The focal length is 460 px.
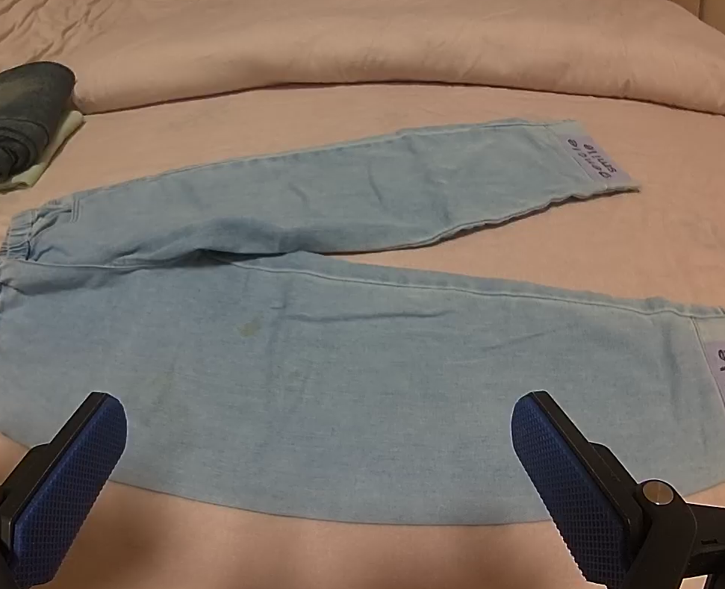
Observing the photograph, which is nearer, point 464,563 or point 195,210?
point 464,563

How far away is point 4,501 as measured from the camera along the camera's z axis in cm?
5.9

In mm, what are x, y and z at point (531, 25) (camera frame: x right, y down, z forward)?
(244, -364, 529)

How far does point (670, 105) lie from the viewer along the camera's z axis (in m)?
0.542

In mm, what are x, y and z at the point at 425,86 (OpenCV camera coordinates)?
(89, -276, 570)

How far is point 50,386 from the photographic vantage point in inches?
10.95

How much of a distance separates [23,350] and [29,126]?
353mm

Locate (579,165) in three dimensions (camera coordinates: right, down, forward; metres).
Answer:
(0.230, -0.130, 0.431)

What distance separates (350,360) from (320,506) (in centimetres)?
9.8

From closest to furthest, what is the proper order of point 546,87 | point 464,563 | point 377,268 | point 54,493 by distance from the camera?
point 54,493 < point 464,563 < point 377,268 < point 546,87

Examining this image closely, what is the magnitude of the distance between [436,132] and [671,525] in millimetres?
474

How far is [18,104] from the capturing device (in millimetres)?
461

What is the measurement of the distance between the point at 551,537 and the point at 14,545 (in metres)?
0.246

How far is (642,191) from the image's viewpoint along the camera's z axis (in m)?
0.410

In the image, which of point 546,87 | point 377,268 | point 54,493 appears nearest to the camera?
point 54,493

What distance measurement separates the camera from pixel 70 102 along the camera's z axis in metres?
0.570

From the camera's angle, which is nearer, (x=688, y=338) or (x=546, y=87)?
(x=688, y=338)

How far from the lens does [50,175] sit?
1.590ft

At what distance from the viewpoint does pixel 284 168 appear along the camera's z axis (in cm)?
44.9

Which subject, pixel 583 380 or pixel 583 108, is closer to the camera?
pixel 583 380

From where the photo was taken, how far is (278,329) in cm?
31.5

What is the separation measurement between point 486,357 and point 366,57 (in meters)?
0.432

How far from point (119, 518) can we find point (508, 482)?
22.6cm
